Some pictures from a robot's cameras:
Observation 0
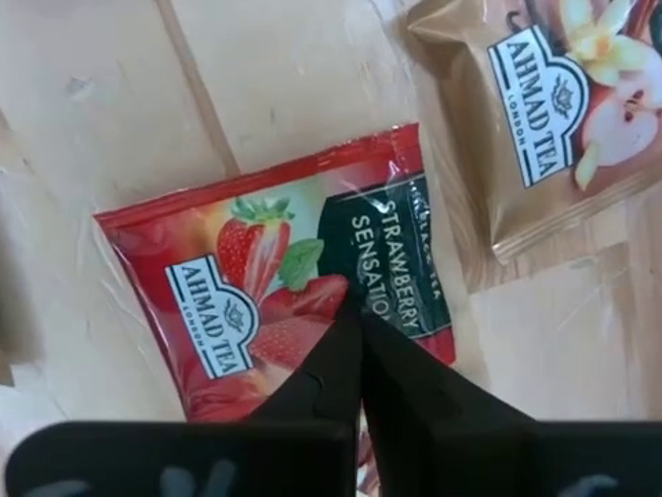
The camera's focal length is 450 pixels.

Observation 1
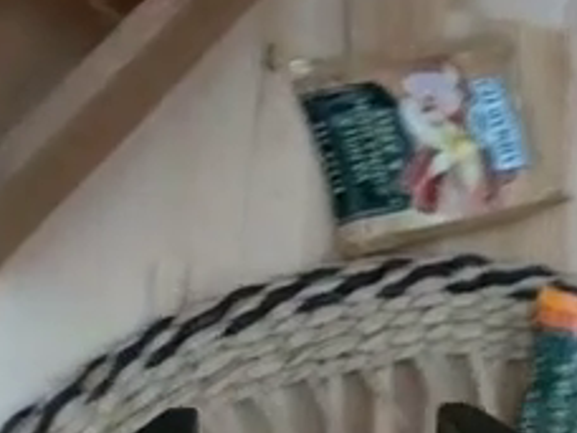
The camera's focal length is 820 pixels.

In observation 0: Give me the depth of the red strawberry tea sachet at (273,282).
10.6 cm.
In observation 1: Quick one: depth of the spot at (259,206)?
24.9 cm.
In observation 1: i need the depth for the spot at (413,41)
It's 27.8 cm away.
